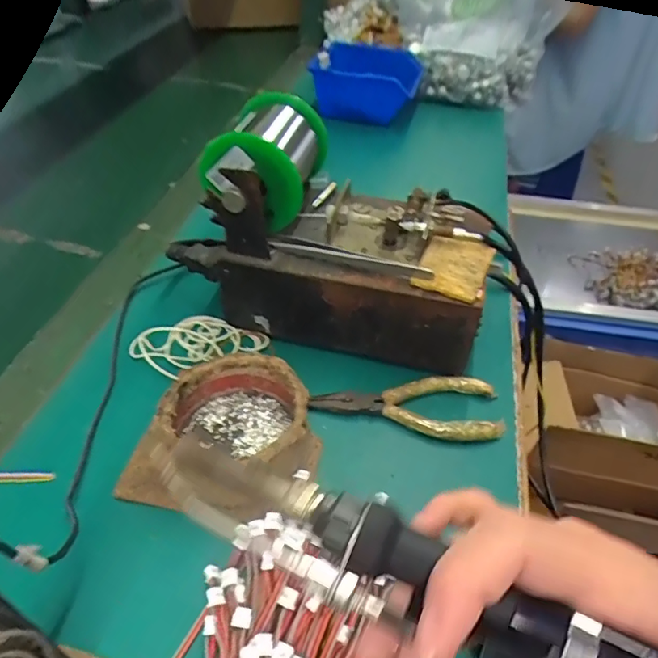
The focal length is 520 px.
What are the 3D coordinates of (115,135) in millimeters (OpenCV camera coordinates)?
(-351, -319, 856)

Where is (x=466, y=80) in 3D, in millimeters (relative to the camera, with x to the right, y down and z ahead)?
(190, -345, 721)

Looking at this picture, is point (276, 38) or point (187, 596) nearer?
point (187, 596)

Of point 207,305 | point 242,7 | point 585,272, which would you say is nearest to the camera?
point 207,305

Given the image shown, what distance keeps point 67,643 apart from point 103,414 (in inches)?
5.32

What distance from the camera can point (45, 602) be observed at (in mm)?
245

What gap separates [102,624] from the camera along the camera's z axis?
25.4 cm

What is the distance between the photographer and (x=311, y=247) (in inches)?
13.70

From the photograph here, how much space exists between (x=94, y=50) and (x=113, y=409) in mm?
905

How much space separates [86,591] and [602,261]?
1106 mm

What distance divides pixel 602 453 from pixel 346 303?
0.586 meters

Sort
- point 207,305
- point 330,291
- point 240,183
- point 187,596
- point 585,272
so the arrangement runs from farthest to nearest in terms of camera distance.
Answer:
point 585,272 → point 207,305 → point 330,291 → point 240,183 → point 187,596

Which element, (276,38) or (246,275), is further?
(276,38)

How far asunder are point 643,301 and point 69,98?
1193 mm

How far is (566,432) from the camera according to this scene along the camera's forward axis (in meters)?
0.723

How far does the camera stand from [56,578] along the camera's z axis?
0.254 meters

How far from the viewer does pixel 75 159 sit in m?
0.909

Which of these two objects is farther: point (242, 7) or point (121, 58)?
point (121, 58)

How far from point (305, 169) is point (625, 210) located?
114.3 centimetres

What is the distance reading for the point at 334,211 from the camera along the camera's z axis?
1.165ft

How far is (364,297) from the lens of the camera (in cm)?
34.0

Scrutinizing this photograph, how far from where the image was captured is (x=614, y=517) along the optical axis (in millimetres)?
680

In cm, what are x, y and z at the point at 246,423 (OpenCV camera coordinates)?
(-5.2, 6.0, 32.6)
